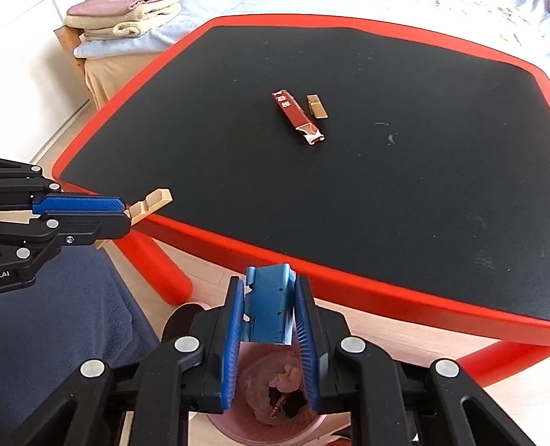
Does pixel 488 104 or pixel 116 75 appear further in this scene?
pixel 116 75

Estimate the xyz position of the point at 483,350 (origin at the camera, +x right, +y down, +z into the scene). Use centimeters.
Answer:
(35.2, 21.8, 40.5)

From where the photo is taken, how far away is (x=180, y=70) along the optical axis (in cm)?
44.8

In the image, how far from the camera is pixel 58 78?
3.809 feet

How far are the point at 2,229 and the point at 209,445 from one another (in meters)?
0.638

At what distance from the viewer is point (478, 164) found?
0.267 m

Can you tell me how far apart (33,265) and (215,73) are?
1.308 feet

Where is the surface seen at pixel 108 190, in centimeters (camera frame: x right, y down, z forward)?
(-18.7, -3.5, 31.2)

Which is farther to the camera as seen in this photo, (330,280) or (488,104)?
(488,104)

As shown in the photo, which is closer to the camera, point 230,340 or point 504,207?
point 230,340

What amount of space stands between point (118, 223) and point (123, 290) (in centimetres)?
20.7

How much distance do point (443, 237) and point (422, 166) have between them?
8.1cm

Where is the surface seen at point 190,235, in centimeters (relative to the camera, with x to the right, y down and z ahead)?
(-7.4, 1.1, 26.6)

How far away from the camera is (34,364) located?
198 mm

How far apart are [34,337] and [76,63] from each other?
3.567ft

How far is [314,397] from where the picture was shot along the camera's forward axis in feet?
0.229

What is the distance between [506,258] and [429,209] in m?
0.085

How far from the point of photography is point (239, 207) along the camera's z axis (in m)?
0.274

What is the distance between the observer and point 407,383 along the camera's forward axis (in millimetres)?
69

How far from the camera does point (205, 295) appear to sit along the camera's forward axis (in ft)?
2.407

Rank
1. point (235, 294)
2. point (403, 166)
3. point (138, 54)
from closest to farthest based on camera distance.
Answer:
point (235, 294)
point (403, 166)
point (138, 54)

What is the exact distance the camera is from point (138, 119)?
383mm

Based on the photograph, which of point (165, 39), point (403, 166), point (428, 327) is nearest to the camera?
point (403, 166)
